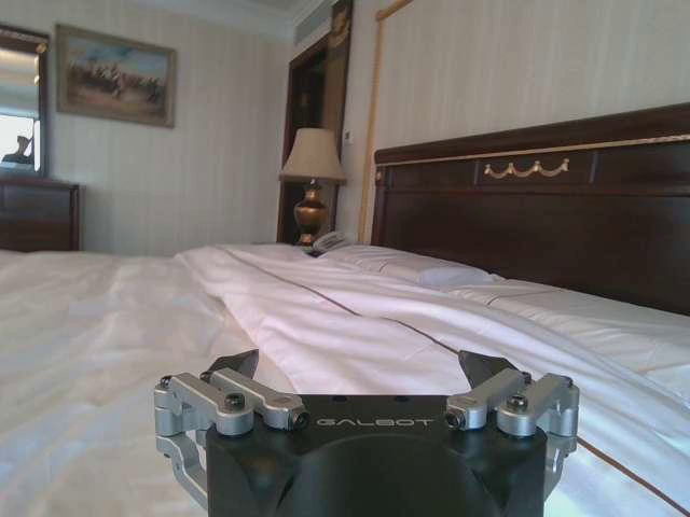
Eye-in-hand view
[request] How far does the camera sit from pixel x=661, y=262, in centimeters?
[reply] 109.6 cm
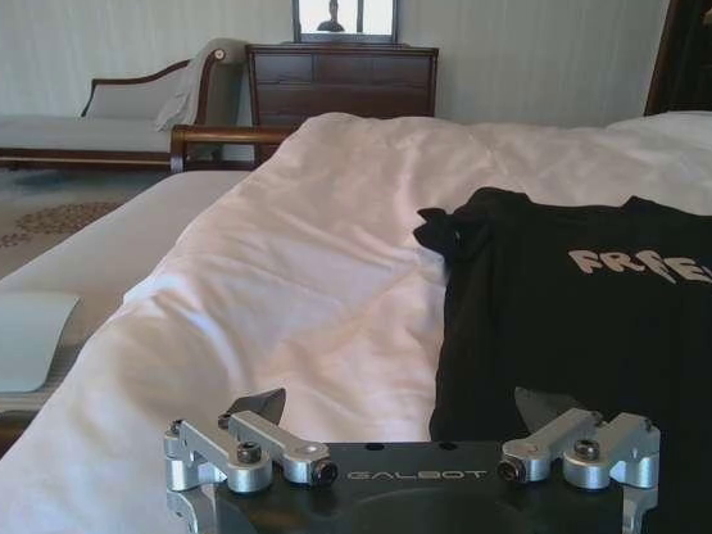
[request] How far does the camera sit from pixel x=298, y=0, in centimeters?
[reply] 332.0 cm
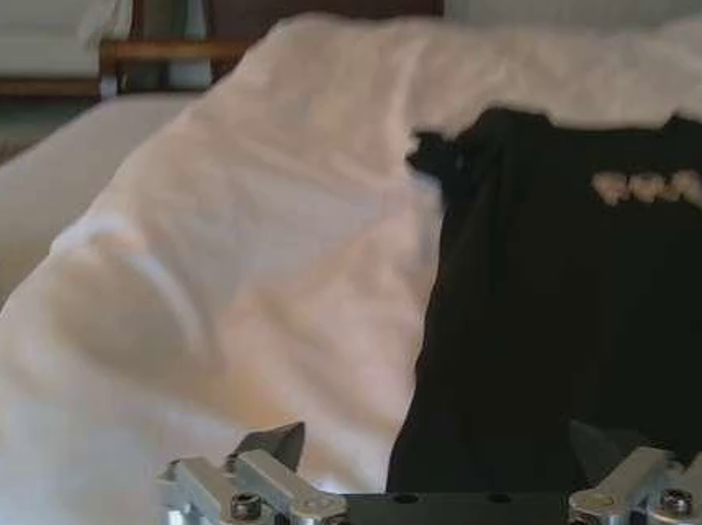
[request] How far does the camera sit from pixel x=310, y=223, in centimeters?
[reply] 53.5 cm
